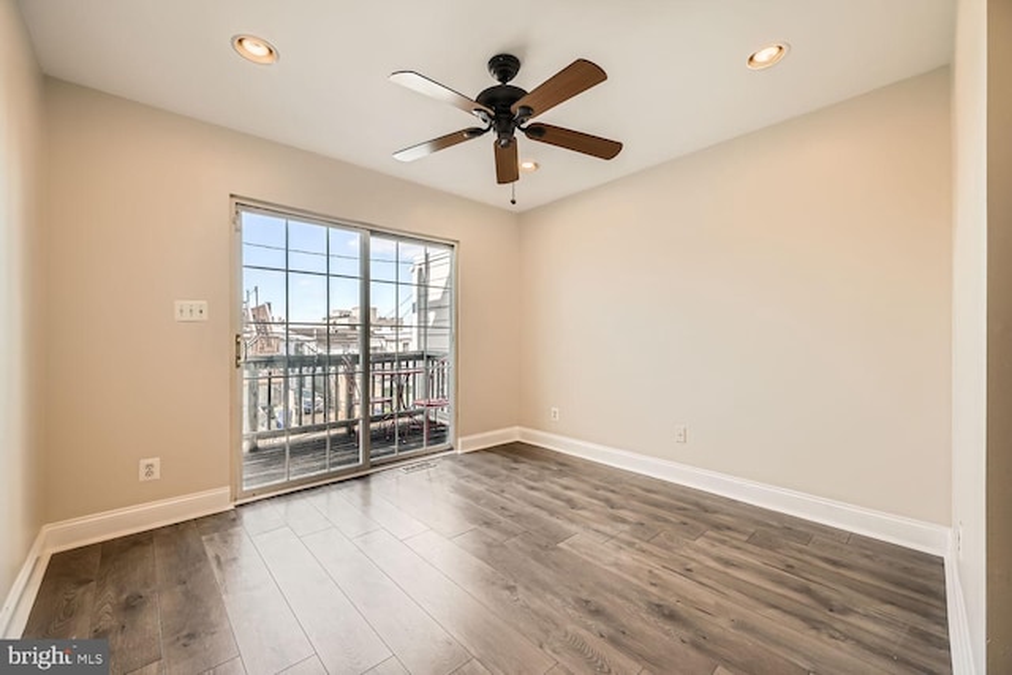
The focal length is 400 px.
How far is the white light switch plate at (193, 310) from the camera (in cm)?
251.7
